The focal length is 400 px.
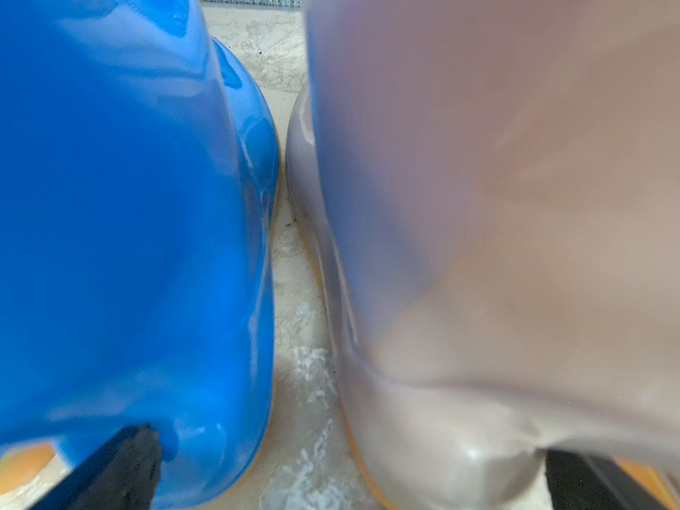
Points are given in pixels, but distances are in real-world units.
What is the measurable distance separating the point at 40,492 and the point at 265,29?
31.2 centimetres

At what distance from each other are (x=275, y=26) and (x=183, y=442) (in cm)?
31.4

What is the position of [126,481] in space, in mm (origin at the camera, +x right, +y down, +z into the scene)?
(-43, 43, 87)

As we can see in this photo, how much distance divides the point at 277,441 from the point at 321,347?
0.039 m

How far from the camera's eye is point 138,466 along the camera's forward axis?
0.305 ft

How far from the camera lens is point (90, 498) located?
2.94 inches

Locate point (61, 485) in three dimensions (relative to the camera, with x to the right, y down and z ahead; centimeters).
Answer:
(-4.9, 3.8, 7.6)

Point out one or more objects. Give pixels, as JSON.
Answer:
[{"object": "beige boot", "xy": [604, 180]}, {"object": "blue boot", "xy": [16, 180]}]

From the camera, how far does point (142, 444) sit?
0.094 metres

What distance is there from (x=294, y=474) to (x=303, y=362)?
40 mm

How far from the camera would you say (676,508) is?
155 mm

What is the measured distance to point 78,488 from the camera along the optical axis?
0.247 ft

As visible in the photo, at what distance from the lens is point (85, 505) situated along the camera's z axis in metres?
0.073

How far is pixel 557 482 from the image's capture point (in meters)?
0.100

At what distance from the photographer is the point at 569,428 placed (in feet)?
0.318
